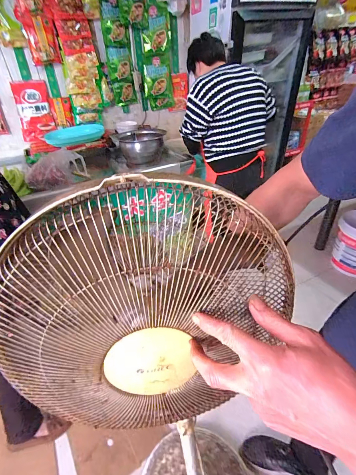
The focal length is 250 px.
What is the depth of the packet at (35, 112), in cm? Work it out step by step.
Edges: (27, 81), (42, 141)
Actual size ≈ 38.7 cm
Size in pixels = √((42 - 27)² + (141 - 81)²) = 62 px
Depth = focal length × actual size / size in pixels = 250 × 38.7 / 62 = 156.0 cm
